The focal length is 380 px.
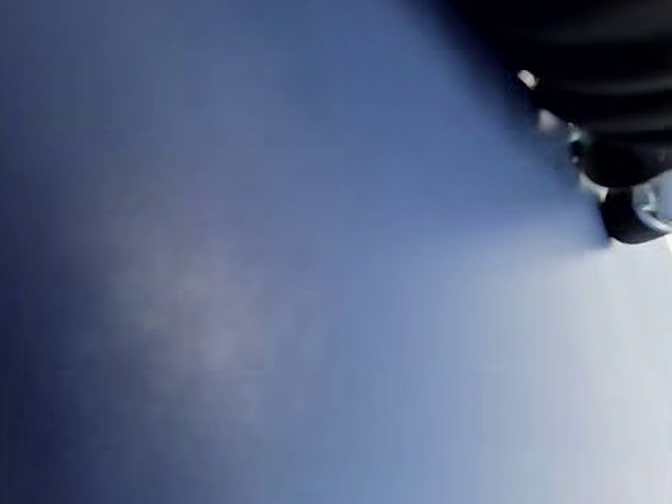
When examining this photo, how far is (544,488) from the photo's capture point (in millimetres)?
94

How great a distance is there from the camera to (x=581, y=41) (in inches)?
2.83

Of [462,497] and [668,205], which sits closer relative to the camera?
[462,497]

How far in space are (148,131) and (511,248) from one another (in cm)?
9.8

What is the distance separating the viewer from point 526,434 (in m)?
0.083

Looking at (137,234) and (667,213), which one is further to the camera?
(667,213)

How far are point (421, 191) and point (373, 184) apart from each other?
14 mm

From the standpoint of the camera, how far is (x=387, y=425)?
5.5 centimetres

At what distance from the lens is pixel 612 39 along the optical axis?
0.067 m

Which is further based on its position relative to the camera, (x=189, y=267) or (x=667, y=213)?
(x=667, y=213)

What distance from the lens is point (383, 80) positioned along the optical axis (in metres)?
0.065

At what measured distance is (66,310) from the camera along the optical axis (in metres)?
0.029

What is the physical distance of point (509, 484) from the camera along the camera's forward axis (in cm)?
7.8

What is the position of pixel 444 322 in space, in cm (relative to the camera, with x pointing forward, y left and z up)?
(6.8, -2.0, -1.3)

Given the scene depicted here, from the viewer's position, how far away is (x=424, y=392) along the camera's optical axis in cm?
6.0

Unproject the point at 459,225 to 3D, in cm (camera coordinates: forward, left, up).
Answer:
(8.8, -2.9, 0.6)

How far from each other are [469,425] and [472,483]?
12 millimetres

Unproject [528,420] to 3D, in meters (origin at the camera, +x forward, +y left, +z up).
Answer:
(0.087, -0.047, -0.041)

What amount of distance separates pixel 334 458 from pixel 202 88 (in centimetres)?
4.6

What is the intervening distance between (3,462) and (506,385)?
0.249 ft

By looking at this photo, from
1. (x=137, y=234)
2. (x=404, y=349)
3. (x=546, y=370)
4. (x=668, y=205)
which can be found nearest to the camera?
(x=137, y=234)

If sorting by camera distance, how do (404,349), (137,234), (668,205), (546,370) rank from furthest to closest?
(668,205) → (546,370) → (404,349) → (137,234)
